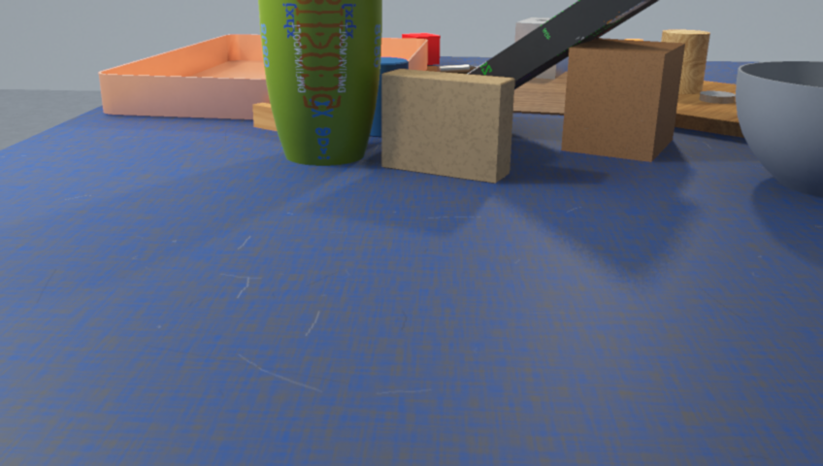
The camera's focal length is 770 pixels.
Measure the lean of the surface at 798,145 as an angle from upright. 23 degrees.
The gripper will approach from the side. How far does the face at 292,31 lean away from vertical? 1 degree.
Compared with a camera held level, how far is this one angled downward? 20 degrees.
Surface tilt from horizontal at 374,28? 89 degrees.
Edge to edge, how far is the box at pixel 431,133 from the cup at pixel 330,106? 0.012 metres.
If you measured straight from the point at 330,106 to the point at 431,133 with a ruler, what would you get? 0.072 metres.
